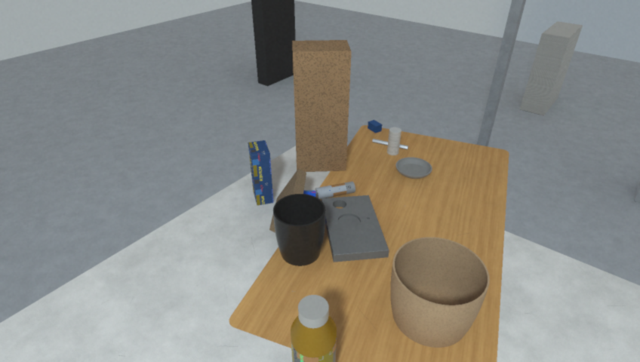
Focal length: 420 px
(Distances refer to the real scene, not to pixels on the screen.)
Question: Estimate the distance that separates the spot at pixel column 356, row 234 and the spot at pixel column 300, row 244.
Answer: 11 cm

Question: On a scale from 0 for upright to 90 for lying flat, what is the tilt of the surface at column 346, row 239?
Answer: 90°

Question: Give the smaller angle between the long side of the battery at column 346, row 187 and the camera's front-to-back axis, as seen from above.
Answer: 72°

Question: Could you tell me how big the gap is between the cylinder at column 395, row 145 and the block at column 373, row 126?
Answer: 8 cm

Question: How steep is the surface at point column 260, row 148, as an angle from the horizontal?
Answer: 0°

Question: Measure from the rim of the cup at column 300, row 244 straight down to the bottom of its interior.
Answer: 7 cm

